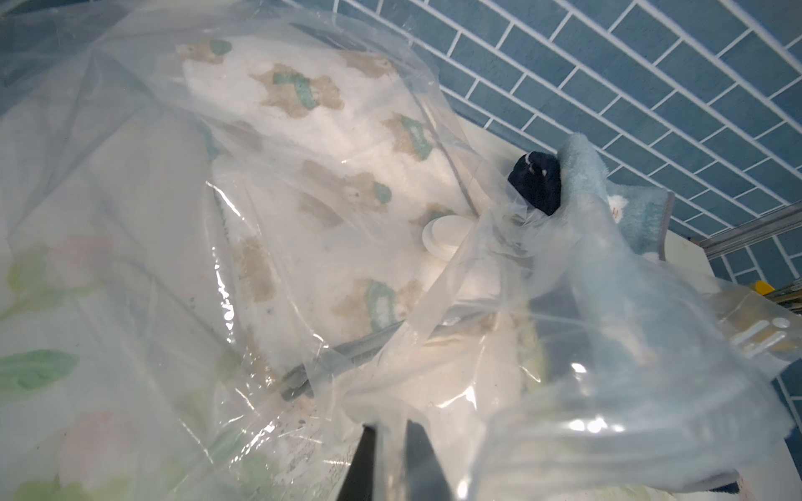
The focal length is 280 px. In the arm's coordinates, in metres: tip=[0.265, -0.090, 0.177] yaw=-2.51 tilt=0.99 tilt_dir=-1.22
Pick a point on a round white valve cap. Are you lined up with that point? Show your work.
Round white valve cap: pixel (447, 230)
Going straight down, the gripper lands at: (317, 421)
Gap right in the picture: about 0.094 m
Gap up in the picture: about 0.151 m
Picture right, in the arm's axes = (cos(yaw), sin(yaw)) = (cos(-2.51), sin(-2.51)) = (-0.807, -0.590)
Picture up, in the arm's axes = (-sin(yaw), cos(yaw)) = (0.590, -0.807)
Move = gap right * picture right + gap up * picture up = 0.094 * (-0.807, -0.590) + 0.151 * (0.590, -0.807) = (0.013, -0.177) m
Target = tip + move = (0.265, -0.090) + (0.013, -0.177) = (0.278, -0.267) m
Length of the move = sqrt(0.013^2 + (-0.177)^2) = 0.177 m
Lined up (within 0.02 m)? 0.177 >= 0.02, so no
